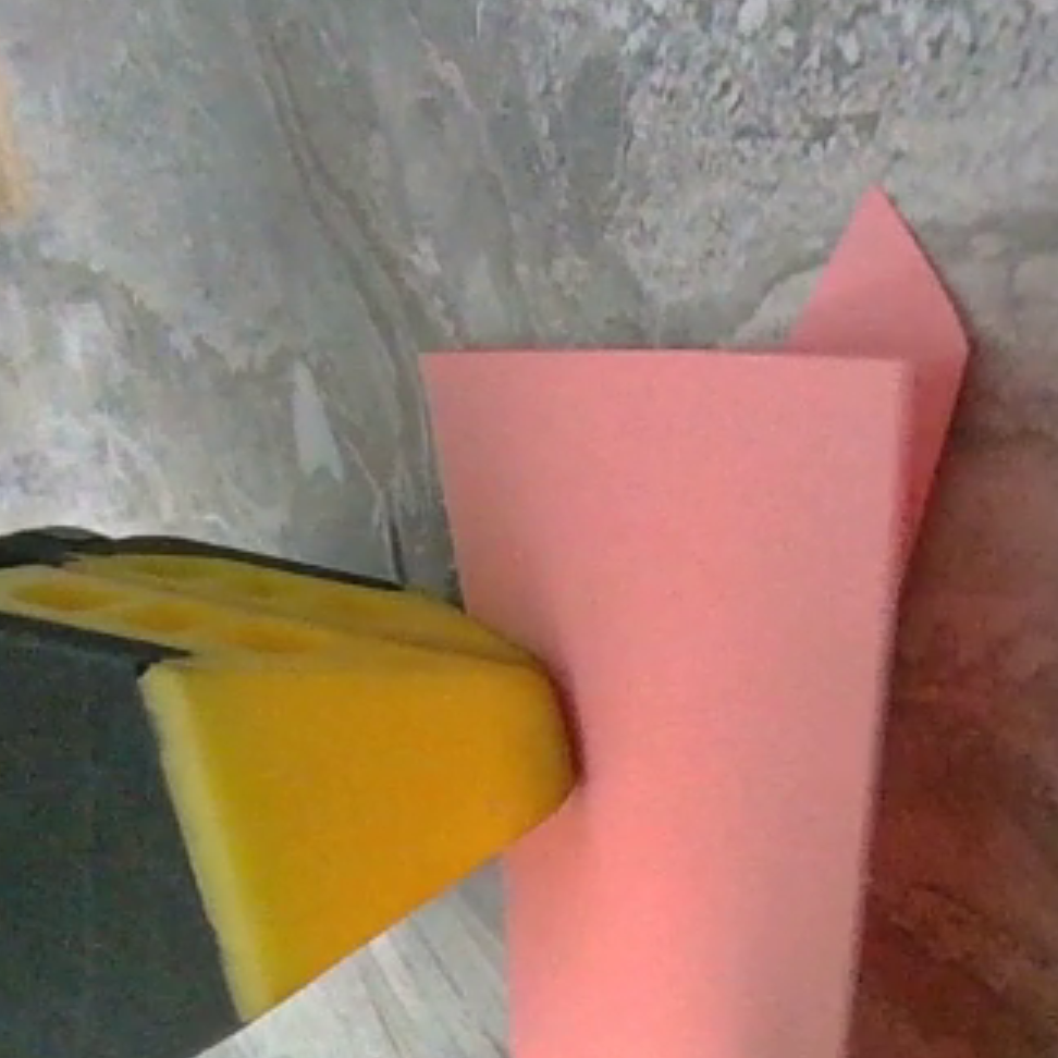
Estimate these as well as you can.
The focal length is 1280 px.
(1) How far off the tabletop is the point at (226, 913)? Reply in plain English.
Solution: The point at (226, 913) is 4.0 centimetres above the tabletop.
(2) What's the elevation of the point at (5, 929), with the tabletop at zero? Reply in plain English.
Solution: Relative to the tabletop, the height of the point at (5, 929) is 5.7 centimetres.
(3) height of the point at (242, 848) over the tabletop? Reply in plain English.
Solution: Measured up from the tabletop, the point at (242, 848) is at 3.7 centimetres.
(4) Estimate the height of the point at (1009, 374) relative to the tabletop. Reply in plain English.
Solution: Relative to the tabletop, the height of the point at (1009, 374) is 0.0 centimetres.
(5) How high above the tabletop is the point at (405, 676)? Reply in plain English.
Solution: Measured up from the tabletop, the point at (405, 676) is at 2.0 centimetres.
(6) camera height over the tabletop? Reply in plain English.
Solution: The camera is 5.6 centimetres above the tabletop.
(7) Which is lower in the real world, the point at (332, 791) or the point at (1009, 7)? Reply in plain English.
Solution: Of the point at (332, 791) and the point at (1009, 7), the point at (1009, 7) is lower.
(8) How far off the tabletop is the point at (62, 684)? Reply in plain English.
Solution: Relative to the tabletop, the height of the point at (62, 684) is 4.7 centimetres.
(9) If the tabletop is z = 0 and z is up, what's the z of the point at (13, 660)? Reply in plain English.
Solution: Measured up from the tabletop, the point at (13, 660) is at 5.0 centimetres.
